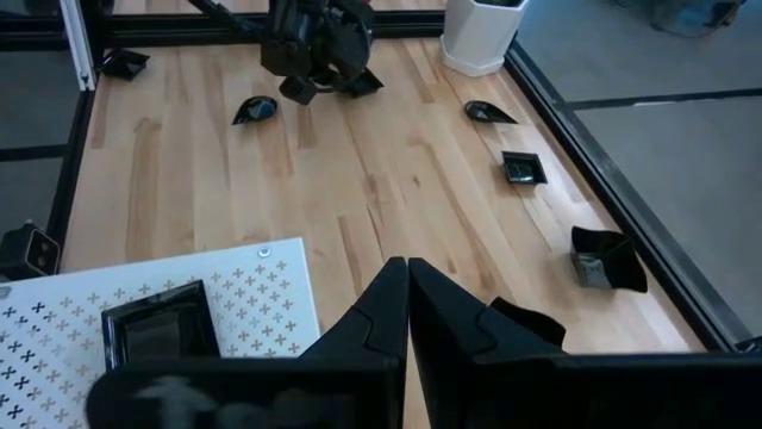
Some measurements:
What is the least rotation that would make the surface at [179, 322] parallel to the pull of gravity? approx. 88°
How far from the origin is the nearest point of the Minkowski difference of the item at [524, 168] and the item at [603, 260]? approx. 0.097 m
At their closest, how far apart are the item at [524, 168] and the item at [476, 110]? approx. 0.077 m
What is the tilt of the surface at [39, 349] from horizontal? approx. 1°
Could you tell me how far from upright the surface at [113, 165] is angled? approx. 90°
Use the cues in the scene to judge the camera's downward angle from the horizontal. approx. 54°
